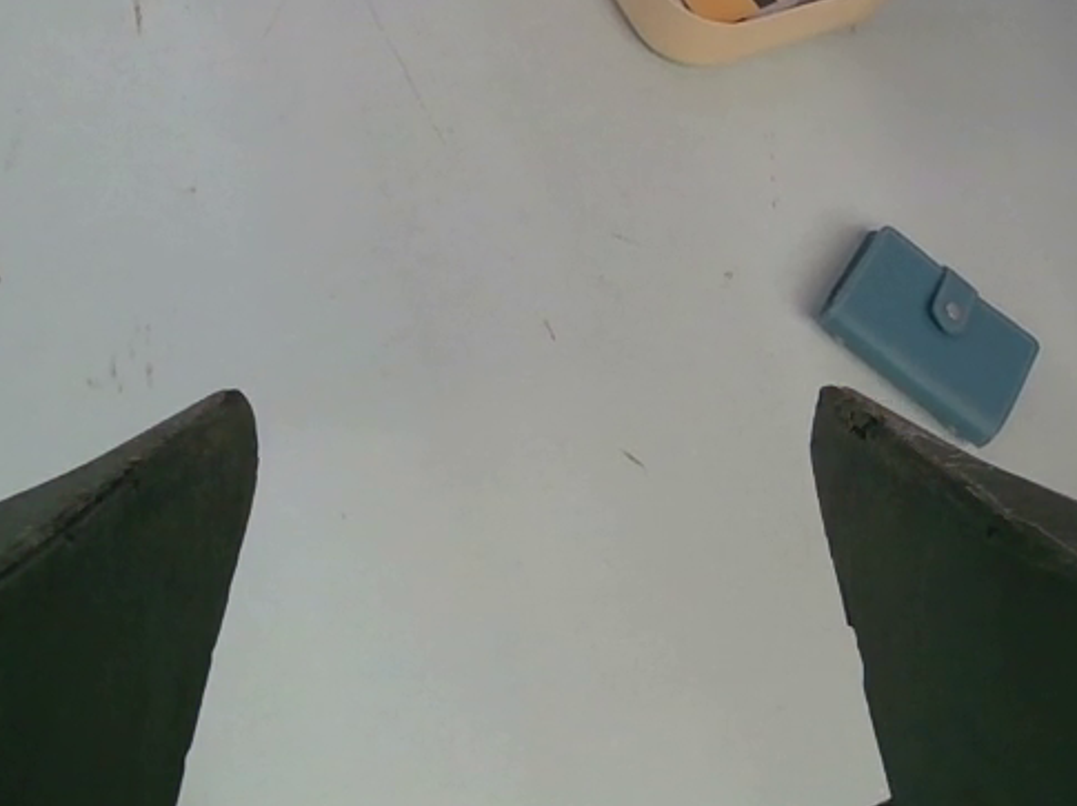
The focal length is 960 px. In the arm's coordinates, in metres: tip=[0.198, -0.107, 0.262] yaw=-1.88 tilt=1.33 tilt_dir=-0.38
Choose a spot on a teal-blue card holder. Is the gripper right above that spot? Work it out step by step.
Teal-blue card holder: pixel (907, 314)
Going straight down, the gripper lands at: (360, 615)
Error right in the image ≈ 0.262 m
Error up in the image ≈ 0.152 m
Image right, in the arm's axes = (cos(yaw), sin(yaw)) = (cos(-1.88), sin(-1.88)) = (-0.304, -0.953)
Image up, in the arm's axes = (-sin(yaw), cos(yaw)) = (0.953, -0.304)
Move = error right × image right + error up × image up = 0.262 × (-0.304, -0.953) + 0.152 × (0.953, -0.304) = (0.065, -0.296) m
Target = tip + move = (0.198, -0.107) + (0.065, -0.296) = (0.263, -0.403) m
Length of the move = √(0.065² + (-0.296)²) = 0.303 m
Lined up (within 0.02 m)? 0.303 ≥ 0.02, so no
